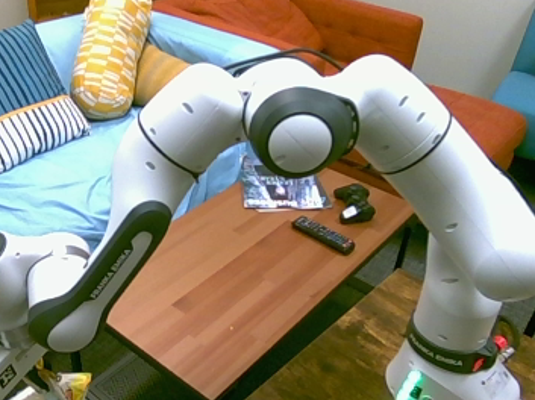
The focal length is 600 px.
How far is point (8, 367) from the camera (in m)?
0.92
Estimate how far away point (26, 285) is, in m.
0.85
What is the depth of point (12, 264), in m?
0.81
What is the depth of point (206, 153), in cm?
73.6
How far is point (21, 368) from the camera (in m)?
0.94
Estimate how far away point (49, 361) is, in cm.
101.0
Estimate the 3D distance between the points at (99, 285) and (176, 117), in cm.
23.0
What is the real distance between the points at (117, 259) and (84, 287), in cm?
5.6
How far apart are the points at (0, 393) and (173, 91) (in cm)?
53.1
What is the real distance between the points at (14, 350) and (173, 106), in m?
0.46
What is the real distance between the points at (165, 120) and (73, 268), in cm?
24.5
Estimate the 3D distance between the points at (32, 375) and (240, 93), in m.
0.57
